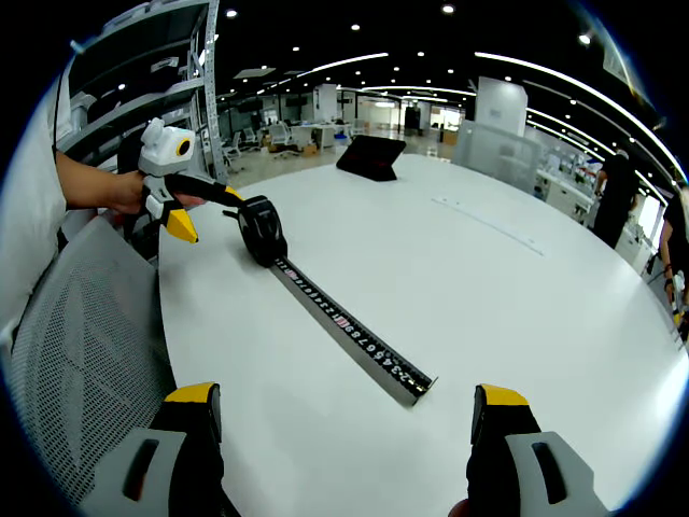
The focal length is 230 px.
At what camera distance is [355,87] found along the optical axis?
4495mm

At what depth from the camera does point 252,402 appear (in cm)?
15.8

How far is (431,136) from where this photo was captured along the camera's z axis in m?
4.456

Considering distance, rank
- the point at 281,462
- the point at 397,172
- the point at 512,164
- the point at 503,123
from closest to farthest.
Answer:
1. the point at 281,462
2. the point at 397,172
3. the point at 512,164
4. the point at 503,123

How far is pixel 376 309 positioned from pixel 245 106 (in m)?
6.089

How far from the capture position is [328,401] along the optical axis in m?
0.163

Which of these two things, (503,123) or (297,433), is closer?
(297,433)

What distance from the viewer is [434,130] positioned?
4409 mm

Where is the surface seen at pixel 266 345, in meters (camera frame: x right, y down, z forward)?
(-0.078, 0.070, 0.203)

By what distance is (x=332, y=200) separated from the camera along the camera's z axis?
451 mm

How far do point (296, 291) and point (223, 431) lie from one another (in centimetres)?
16.7

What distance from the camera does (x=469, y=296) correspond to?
0.809 feet

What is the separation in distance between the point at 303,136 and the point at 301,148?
0.284 meters

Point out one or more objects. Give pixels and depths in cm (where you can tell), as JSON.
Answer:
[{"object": "blade", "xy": [345, 319], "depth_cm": 21.9}, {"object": "grey mesh chair", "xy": [92, 335]}, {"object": "case", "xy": [261, 228], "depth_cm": 27.1}]

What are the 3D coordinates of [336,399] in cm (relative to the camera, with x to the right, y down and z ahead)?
(-0.9, 10.2, 16.5)

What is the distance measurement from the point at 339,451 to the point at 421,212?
0.400 meters

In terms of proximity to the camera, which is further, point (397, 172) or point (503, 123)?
point (503, 123)

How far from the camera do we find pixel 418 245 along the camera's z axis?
327mm
